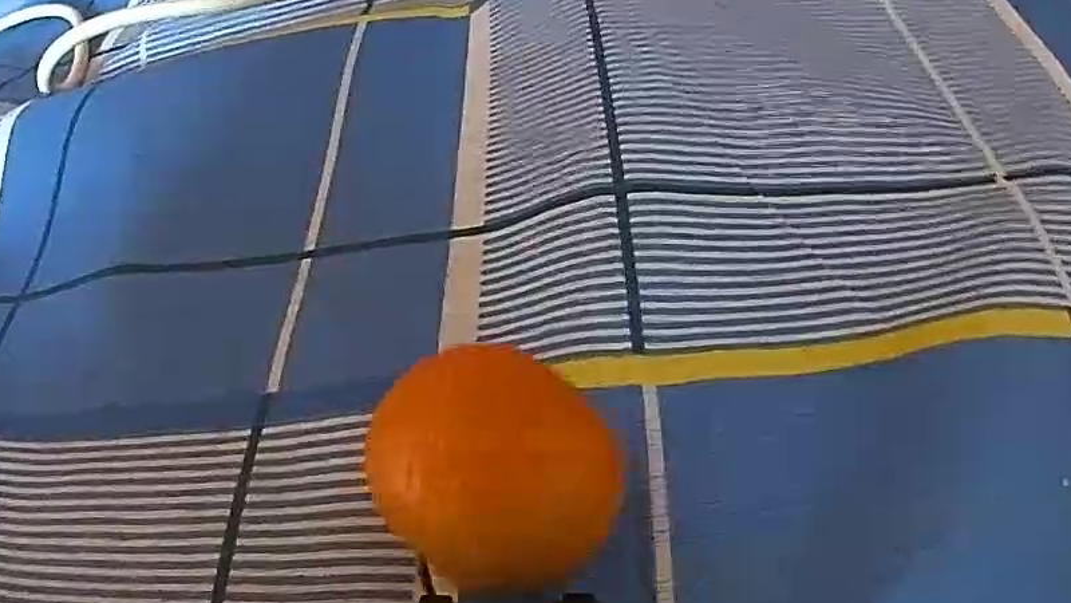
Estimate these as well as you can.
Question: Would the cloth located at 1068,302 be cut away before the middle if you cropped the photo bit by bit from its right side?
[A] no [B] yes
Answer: [B] yes

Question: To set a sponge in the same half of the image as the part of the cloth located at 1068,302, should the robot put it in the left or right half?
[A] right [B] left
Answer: [A] right

